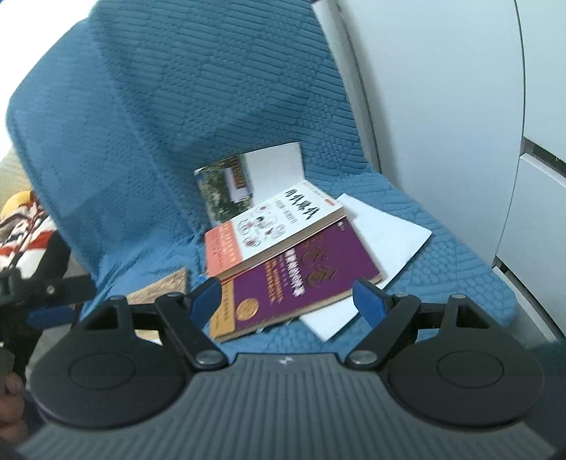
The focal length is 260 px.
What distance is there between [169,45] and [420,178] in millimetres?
482

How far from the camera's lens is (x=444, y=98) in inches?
10.58

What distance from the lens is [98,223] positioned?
18.04 inches

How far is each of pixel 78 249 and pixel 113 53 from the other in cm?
43.1

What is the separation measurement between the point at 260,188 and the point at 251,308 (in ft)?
0.769

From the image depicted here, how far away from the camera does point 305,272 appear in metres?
0.306

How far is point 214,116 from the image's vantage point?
0.383 metres

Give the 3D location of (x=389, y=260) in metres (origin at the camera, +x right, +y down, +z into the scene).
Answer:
(0.116, 0.041, 0.289)

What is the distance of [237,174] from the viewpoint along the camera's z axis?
1.457 feet

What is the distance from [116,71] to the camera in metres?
0.299

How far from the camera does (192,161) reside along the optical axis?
41.3 cm

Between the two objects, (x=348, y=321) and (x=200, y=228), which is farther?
(x=200, y=228)

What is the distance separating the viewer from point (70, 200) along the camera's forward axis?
16.33 inches

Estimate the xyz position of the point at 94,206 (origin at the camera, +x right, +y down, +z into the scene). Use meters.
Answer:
(-0.404, -0.038, 0.437)

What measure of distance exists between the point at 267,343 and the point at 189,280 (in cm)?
19.1

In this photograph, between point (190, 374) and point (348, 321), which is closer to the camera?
point (190, 374)

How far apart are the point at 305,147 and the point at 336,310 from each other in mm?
288

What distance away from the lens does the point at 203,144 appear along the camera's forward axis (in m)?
0.402

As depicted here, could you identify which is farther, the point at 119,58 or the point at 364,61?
the point at 364,61

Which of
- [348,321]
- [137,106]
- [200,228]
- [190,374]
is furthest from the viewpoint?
[200,228]

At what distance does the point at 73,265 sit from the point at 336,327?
0.635 m

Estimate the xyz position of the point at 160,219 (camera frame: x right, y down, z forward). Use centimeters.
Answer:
(-25.3, -1.2, 47.6)

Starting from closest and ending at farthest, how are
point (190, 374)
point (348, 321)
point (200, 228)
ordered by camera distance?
point (190, 374) → point (348, 321) → point (200, 228)
